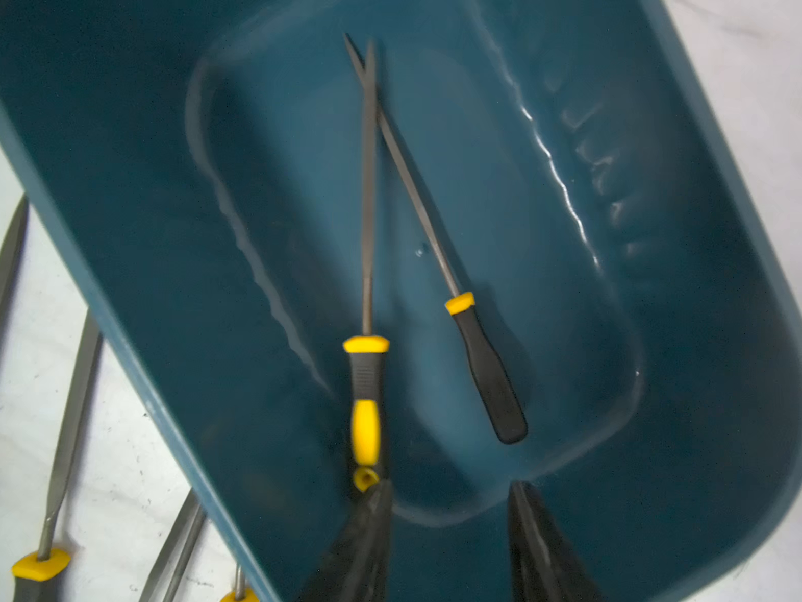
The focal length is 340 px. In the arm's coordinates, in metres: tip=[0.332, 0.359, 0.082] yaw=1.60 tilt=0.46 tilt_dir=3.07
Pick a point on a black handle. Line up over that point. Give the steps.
Black handle: pixel (485, 371)
Going straight down, the gripper lands at: (448, 424)
Offset right in the image ≈ 0.015 m
Offset up in the image ≈ 0.025 m
Image right, in the arm's axes = (cos(yaw), sin(yaw)) = (cos(1.60), sin(1.60)) = (-0.029, 1.000)
Image up, in the arm's axes = (-sin(yaw), cos(yaw)) = (-1.000, -0.029)
Move = offset right * image right + offset up * image up = 0.015 * (-0.029, 1.000) + 0.025 * (-1.000, -0.029) = (-0.025, 0.014) m
Goal = tip + move = (0.332, 0.359) + (-0.025, 0.014) = (0.307, 0.373) m
Distance to move = sqrt((-0.025)^2 + 0.014^2) = 0.029 m
Already lined up (within 0.02 m)? 0.029 >= 0.02, so no
